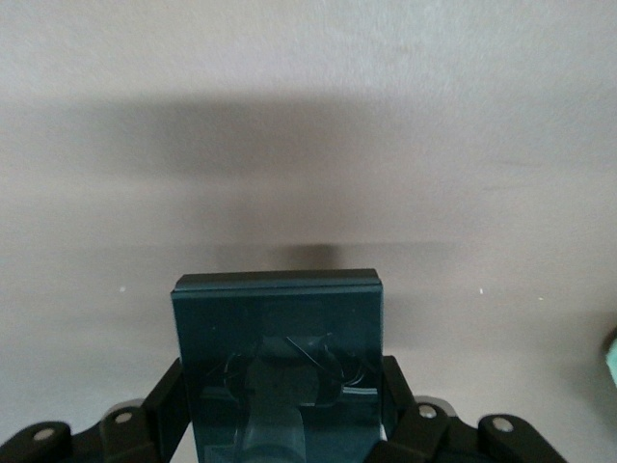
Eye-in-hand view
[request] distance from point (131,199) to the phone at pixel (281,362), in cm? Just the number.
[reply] 10.0
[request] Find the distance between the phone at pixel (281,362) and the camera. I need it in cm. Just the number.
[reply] 12.5
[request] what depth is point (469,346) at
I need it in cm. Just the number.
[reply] 18.9
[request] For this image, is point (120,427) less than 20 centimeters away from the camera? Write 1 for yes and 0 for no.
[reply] 1
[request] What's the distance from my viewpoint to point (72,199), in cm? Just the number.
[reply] 16.7
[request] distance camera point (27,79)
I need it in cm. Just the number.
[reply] 14.9
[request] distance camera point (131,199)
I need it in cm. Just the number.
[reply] 16.6
